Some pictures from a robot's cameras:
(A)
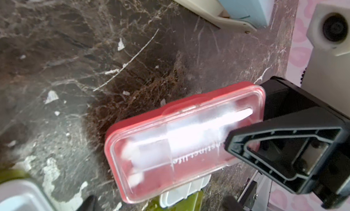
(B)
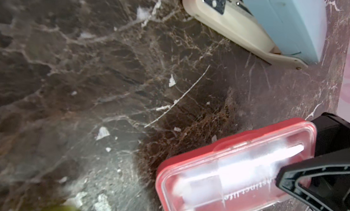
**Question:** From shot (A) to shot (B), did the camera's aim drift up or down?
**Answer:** up

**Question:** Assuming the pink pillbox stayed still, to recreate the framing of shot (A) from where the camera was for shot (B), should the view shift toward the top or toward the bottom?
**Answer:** toward the bottom

